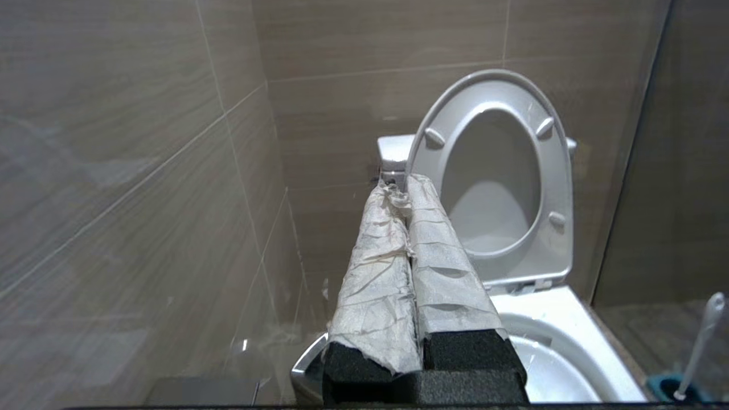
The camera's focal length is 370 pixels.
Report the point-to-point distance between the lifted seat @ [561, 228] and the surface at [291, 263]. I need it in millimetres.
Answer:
711 millimeters
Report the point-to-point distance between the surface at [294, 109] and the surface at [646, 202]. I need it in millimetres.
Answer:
1074 millimeters
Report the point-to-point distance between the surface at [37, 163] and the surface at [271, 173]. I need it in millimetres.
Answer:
667 millimeters
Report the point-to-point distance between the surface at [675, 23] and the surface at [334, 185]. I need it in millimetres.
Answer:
959 millimeters
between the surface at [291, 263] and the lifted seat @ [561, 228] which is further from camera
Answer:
the surface at [291, 263]
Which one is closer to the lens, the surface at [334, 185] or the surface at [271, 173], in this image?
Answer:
the surface at [271, 173]
